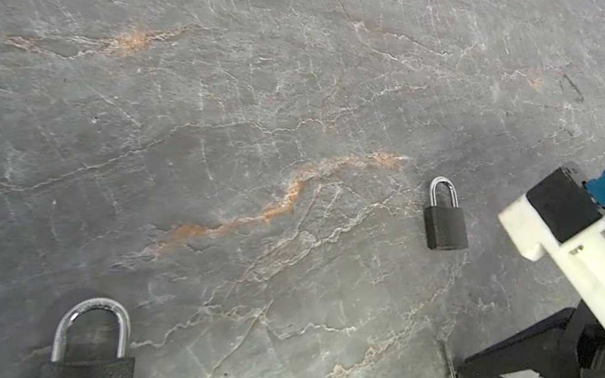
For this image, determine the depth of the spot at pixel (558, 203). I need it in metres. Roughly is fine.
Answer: 0.19 m.
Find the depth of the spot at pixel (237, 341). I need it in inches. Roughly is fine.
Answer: 9 in.
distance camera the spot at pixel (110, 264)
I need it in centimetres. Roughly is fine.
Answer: 21 cm.
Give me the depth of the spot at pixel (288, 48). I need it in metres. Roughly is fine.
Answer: 0.28 m.
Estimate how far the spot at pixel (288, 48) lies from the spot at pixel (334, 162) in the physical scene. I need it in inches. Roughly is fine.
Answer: 3 in.
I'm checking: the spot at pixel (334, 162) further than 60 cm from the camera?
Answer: No.
